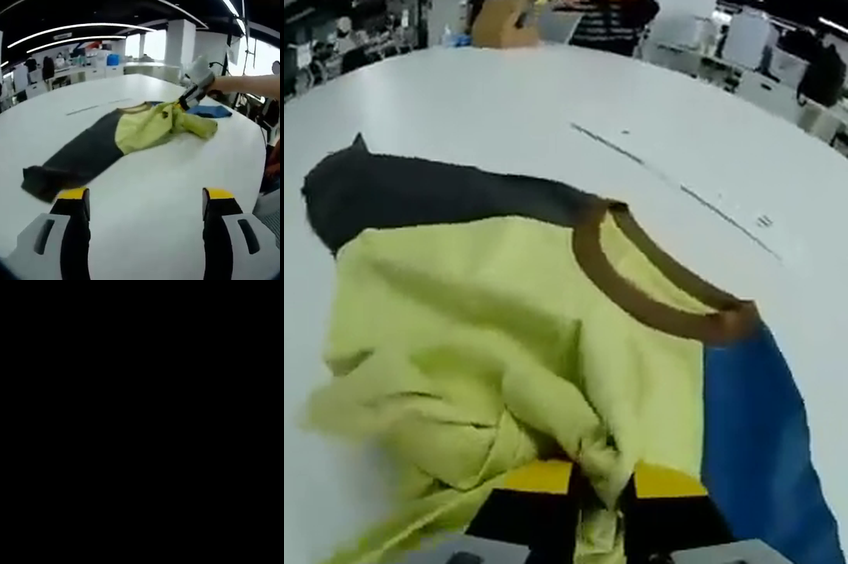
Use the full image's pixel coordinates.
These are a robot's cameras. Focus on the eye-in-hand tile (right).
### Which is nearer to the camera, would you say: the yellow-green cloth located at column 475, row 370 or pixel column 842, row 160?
It's the yellow-green cloth located at column 475, row 370.

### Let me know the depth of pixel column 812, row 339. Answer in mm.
Around 170 millimeters.

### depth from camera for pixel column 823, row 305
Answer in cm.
Around 19.1 centimeters.

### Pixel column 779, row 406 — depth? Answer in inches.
Close to 5.2 inches.

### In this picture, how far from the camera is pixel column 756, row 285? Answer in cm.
20.1 centimeters from the camera.

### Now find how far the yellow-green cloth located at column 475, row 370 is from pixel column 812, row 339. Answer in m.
I'd say 0.203 meters.

